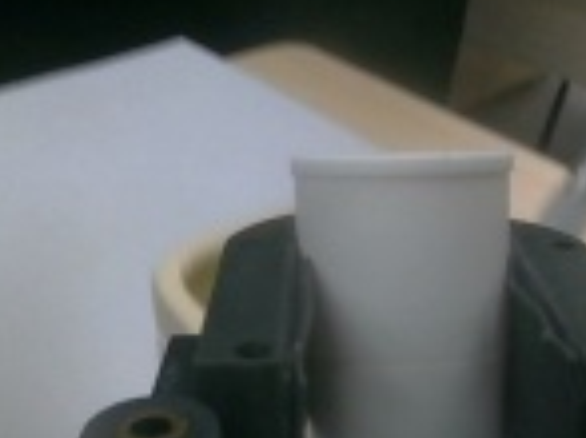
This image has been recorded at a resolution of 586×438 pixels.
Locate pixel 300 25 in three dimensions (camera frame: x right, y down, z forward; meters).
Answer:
(0.011, -0.236, 1.067)

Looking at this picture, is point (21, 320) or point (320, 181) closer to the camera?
point (320, 181)

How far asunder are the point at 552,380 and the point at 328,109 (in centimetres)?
51.4

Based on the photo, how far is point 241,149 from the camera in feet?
1.603

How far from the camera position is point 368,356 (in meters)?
0.090

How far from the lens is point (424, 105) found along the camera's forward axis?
1.926 feet

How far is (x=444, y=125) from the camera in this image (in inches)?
22.07

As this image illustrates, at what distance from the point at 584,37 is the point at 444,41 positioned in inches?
15.64

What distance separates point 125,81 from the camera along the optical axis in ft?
1.864

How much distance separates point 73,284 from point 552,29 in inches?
54.98

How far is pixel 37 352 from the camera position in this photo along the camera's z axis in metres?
0.345

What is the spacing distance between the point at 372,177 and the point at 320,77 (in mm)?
550

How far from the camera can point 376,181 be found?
0.285 ft

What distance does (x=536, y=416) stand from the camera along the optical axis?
3.32 inches

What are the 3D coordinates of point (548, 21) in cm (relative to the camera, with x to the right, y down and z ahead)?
(47.4, -36.6, 159.9)

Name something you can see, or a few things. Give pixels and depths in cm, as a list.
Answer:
- white tube (404,420): 9.1 cm

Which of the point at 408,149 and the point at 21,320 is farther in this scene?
the point at 408,149

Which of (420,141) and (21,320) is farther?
(420,141)
